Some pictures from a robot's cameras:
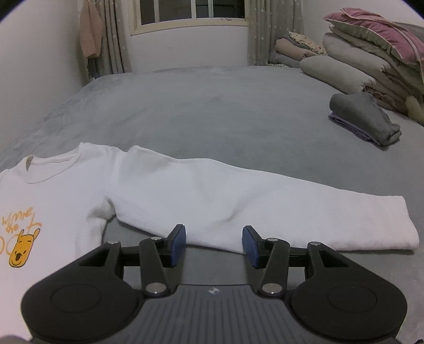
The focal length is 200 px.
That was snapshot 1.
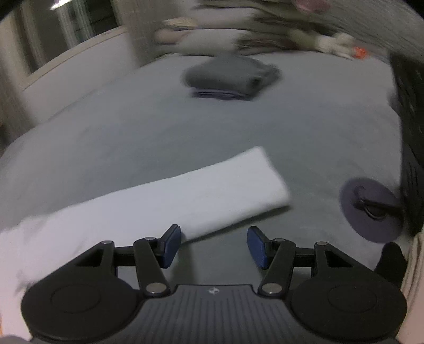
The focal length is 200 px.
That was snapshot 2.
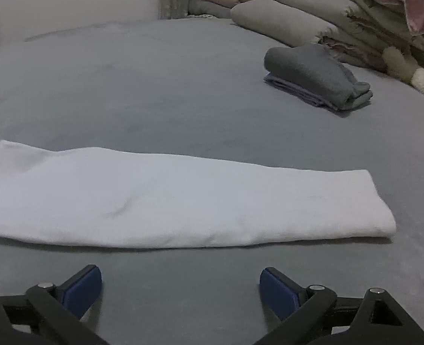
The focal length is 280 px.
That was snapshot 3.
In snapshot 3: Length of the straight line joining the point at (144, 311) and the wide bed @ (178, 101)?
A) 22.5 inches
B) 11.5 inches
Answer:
B
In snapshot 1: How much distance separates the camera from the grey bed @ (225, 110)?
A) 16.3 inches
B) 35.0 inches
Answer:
A
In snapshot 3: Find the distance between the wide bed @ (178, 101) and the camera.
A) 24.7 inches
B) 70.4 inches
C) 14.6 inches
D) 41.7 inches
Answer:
C
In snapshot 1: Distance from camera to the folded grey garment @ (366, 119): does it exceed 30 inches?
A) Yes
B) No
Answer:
B
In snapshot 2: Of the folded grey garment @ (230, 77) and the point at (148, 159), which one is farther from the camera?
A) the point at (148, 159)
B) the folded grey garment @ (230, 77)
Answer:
B
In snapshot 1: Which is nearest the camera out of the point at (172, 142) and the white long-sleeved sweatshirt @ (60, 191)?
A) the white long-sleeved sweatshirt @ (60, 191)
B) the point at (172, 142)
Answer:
A
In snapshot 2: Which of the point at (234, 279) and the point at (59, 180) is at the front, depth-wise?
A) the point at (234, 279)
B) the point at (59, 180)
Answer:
A
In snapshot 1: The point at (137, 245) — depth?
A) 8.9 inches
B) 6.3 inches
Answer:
B
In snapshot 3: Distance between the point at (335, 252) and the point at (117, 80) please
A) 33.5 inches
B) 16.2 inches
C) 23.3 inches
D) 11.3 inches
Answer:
B
